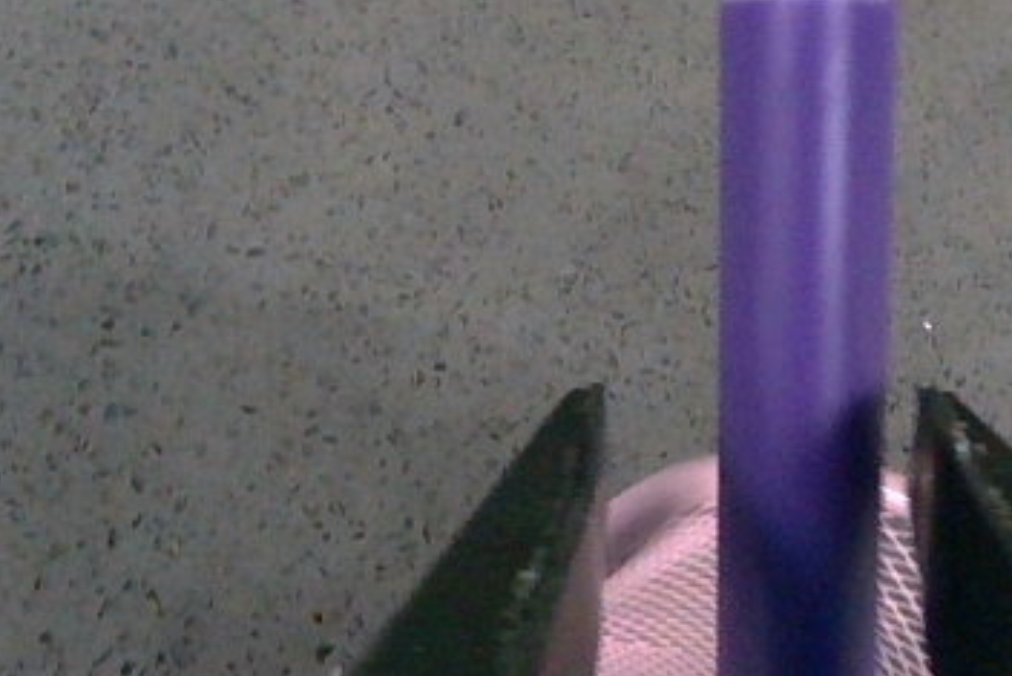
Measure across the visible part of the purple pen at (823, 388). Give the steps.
Physical size ≈ 1.3 cm
Edges: (721, 387), (882, 389)
Apparent size = sqrt((882 - 721)^2 + (389 - 387)^2) = 161 px
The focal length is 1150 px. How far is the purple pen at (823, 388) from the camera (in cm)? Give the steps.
Distance from the camera = focal length * physical size / apparent size = 1150 * 1.3 / 161 = 9.3 cm
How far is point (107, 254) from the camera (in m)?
0.216
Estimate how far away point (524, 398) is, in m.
0.240
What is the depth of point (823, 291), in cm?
9.2
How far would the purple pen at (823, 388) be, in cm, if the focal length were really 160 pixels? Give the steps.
Distance from the camera = focal length * physical size / apparent size = 160 * 1.3 / 161 = 1.3 cm
